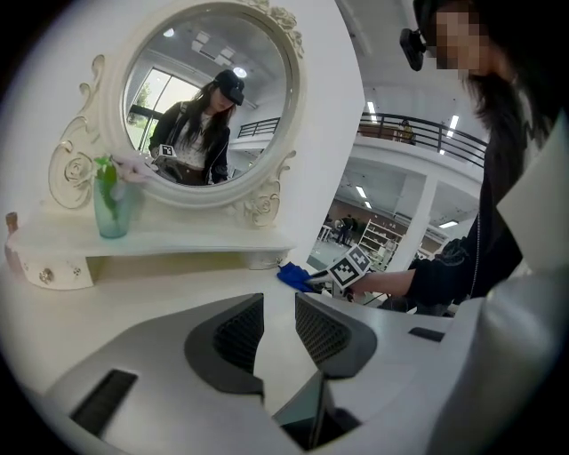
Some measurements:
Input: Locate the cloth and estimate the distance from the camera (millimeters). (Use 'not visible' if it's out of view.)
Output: (292, 276), 417 mm
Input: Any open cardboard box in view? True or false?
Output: false
